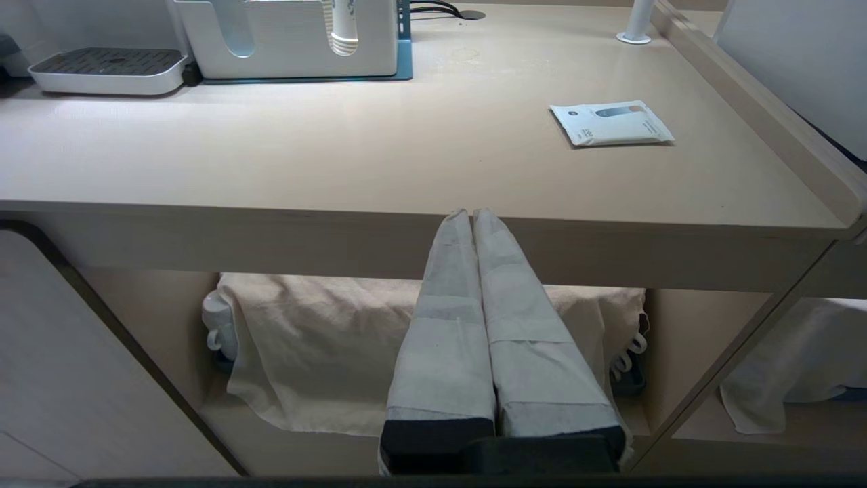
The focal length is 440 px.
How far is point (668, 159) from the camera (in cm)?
48.7
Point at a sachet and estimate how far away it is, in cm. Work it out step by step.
Location: (610, 124)
Edges: (561, 126), (661, 120)
Size in pixels = √((661 - 561)² + (126 - 120)²) = 100 px
Actual size ≈ 12.3 cm
Depth = focal length × actual size / size in pixels = 440 × 12.3 / 100 = 54.1 cm
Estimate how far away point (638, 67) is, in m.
0.668
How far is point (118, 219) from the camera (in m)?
0.450
